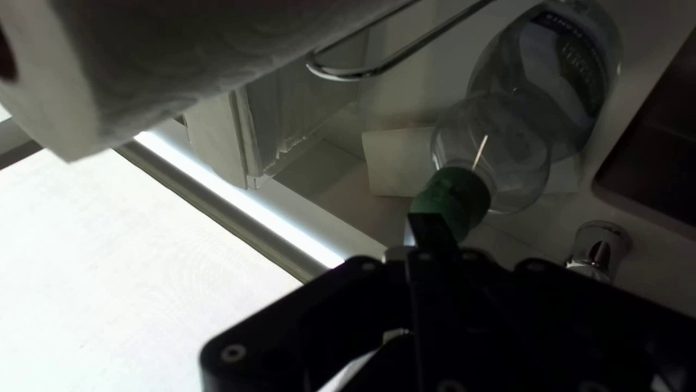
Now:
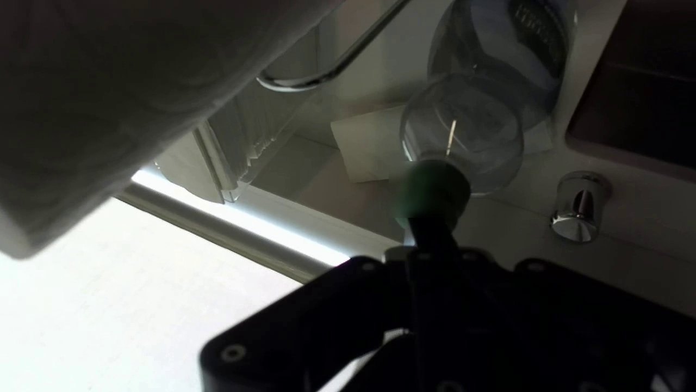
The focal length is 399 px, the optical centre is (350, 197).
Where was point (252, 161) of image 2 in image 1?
[281, 154]
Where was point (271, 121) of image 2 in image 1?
[306, 120]
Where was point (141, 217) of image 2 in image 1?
[163, 193]
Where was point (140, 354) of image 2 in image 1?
[135, 323]
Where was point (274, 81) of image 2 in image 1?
[321, 68]
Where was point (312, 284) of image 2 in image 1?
on the gripper
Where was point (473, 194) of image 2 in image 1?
[491, 210]
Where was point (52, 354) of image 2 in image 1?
[53, 306]
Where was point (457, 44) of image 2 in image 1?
[500, 66]
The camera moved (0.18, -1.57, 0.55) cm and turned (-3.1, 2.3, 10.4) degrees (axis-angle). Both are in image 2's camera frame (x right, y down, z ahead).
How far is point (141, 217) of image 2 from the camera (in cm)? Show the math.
Match in image 1: (163, 193)
Lens distortion: small
Without the rotation = (163, 193) rotated by (3.1, -2.3, -10.4) degrees = (144, 207)
Parallax in y = 207 - 217 = -10 px
Pixels from centre = 207 - 197 = 10 px
Depth = (focal length * move down - pixels from centre * move ahead) / parallax = (399 * (-1.57) - 10 * 0.55) / (-10) = (-626.43 - 5.5) / (-10) = -631.93 / (-10) = 63.2 cm
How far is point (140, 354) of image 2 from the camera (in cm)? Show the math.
Match in image 1: (135, 323)
Lens distortion: small
Without the rotation = (135, 323) rotated by (3.1, -2.3, -10.4) degrees = (143, 340)
Parallax in y = 340 - 354 = -14 px
Pixels from centre = 340 - 197 = 143 px
Depth = (focal length * move down - pixels from centre * move ahead) / parallax = (399 * (-1.57) - 143 * 0.55) / (-14) = (-626.43 - 78.65) / (-14) = -705.08 / (-14) = 50.4 cm
